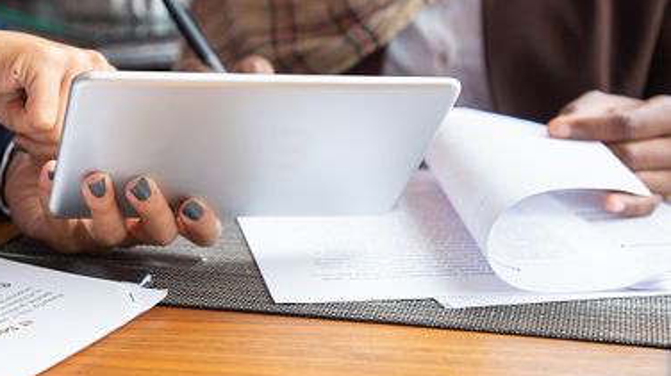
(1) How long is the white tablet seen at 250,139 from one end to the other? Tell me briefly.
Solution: It's 0.205 m long.
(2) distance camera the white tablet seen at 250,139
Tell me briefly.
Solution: It's about 0.943 m away.
